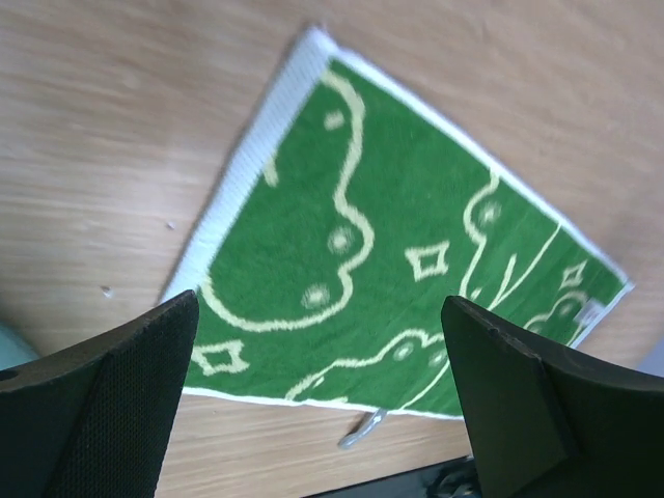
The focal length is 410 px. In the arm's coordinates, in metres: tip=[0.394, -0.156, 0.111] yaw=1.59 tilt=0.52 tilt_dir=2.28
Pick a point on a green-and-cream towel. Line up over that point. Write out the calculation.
Green-and-cream towel: at (358, 210)
Where the gripper would land: (254, 199)
Error right in the image ≈ 0.065 m
Error up in the image ≈ -0.020 m
Image right, in the arm's axes = (cos(yaw), sin(yaw)) = (cos(1.59), sin(1.59)) = (-0.019, 1.000)
Image up, in the arm's axes = (-sin(yaw), cos(yaw)) = (-1.000, -0.019)
Move = error right × image right + error up × image up = 0.065 × (-0.019, 1.000) + (-0.020) × (-1.000, -0.019) = (0.019, 0.065) m
Goal = tip + move = (0.394, -0.156) + (0.019, 0.065) = (0.413, -0.091) m
Distance to move = √(0.019² + 0.065²) = 0.068 m
Lined up to begin with (within 0.02 m)? 0.068 ≥ 0.02, so no
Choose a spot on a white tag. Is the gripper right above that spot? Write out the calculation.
White tag: at (591, 311)
Where the gripper would land: (254, 199)
Error right in the image ≈ 0.382 m
Error up in the image ≈ -0.213 m
Image right, in the arm's axes = (cos(yaw), sin(yaw)) = (cos(1.59), sin(1.59)) = (-0.019, 1.000)
Image up, in the arm's axes = (-sin(yaw), cos(yaw)) = (-1.000, -0.019)
Move = error right × image right + error up × image up = 0.382 × (-0.019, 1.000) + (-0.213) × (-1.000, -0.019) = (0.206, 0.386) m
Goal = tip + move = (0.394, -0.156) + (0.206, 0.386) = (0.600, 0.230) m
Distance to move = √(0.206² + 0.386²) = 0.438 m
Lined up (within 0.02 m)? 0.438 ≥ 0.02, so no
